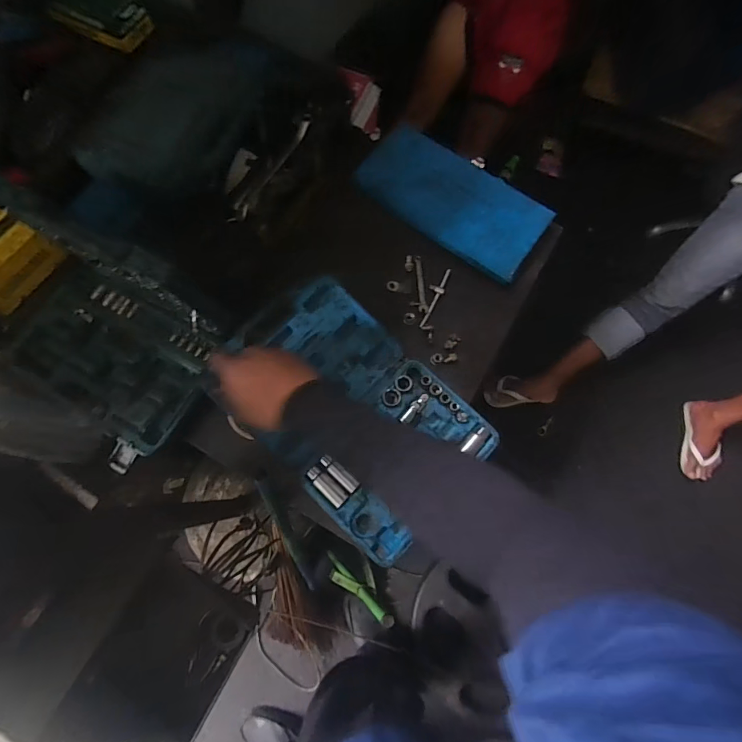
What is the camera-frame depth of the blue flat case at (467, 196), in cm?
70.1
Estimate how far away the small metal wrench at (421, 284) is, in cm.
68.2
